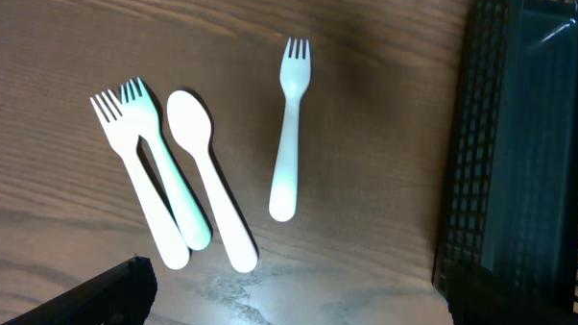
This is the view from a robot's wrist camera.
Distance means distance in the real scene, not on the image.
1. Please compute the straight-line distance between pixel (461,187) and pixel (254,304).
0.189 m.
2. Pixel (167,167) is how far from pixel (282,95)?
0.116 m.
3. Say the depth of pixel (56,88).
0.280 m.
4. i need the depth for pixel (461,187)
0.233 m.
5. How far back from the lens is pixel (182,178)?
0.267 m.
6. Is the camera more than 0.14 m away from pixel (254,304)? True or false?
True.
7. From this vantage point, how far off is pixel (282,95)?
0.276 m.
